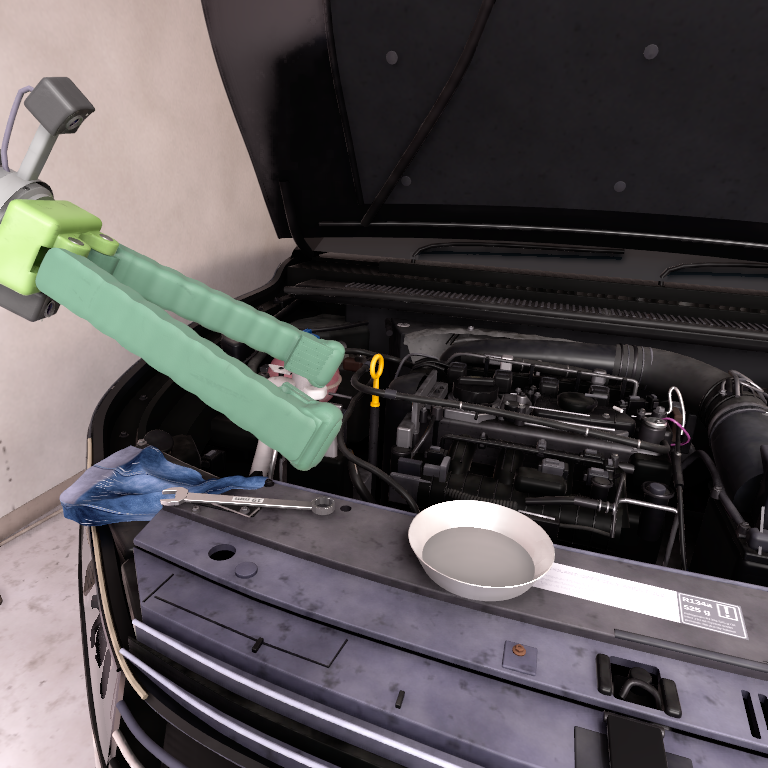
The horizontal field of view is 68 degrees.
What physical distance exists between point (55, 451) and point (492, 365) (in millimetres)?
1562

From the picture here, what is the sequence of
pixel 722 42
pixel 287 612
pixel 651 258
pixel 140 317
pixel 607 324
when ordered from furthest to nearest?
pixel 651 258 > pixel 607 324 > pixel 722 42 > pixel 287 612 > pixel 140 317

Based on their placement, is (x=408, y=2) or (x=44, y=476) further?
(x=44, y=476)

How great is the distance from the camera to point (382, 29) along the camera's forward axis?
1050mm

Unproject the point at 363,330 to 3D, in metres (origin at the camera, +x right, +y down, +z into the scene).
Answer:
(-0.051, -0.134, 1.412)

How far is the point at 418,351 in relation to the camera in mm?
1276

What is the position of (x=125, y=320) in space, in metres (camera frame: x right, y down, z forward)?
(-0.150, -0.037, 0.327)

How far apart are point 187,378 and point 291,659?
0.971 ft

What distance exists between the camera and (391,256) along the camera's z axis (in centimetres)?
148.4

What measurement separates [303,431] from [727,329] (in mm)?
1116

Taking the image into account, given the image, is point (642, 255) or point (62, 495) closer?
point (62, 495)

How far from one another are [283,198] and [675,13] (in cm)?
85.2

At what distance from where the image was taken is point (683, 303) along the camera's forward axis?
1277mm

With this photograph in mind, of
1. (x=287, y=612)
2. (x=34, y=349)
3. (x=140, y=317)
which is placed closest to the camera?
(x=140, y=317)

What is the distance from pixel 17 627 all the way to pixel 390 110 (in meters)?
1.545

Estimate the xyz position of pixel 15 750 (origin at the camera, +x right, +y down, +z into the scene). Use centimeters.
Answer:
(-74.4, 74.0, 113.7)

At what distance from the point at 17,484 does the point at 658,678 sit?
1920 millimetres

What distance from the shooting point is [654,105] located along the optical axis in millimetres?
1050

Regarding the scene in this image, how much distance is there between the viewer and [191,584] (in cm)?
57.3

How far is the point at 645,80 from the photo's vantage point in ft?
3.353

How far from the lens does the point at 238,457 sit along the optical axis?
1091 millimetres

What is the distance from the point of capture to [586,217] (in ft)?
4.119

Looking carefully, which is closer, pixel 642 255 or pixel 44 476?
pixel 642 255
